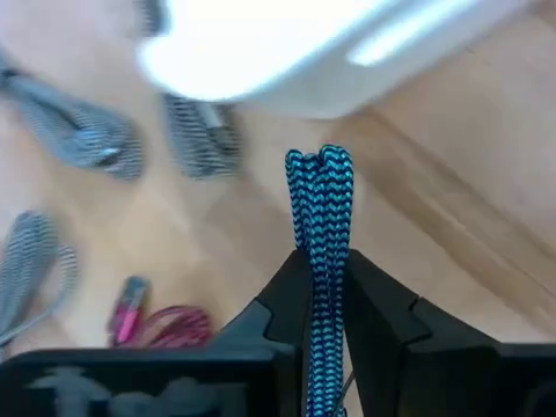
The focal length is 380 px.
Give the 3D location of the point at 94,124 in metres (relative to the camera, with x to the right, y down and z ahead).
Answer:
(-0.087, -0.040, 0.184)

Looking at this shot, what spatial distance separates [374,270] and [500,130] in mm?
81

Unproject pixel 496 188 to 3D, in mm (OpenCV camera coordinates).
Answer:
(78, -7, 131)

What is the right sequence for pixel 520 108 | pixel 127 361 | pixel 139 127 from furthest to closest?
pixel 139 127
pixel 520 108
pixel 127 361

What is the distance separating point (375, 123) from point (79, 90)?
15.3cm

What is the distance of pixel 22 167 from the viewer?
0.710 ft

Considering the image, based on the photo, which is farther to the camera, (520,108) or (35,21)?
(35,21)

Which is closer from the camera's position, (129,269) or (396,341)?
(396,341)

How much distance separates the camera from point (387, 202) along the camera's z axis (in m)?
0.14

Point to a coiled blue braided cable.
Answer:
[317,220]

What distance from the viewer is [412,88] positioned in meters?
0.14

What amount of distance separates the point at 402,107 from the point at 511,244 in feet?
0.21

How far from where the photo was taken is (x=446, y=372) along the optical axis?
1.82 inches

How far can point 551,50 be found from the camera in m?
0.12

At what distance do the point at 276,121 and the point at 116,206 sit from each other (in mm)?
94

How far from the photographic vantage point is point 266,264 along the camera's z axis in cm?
16.6

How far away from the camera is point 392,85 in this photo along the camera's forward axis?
14.1 centimetres

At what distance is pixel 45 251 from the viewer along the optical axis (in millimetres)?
202
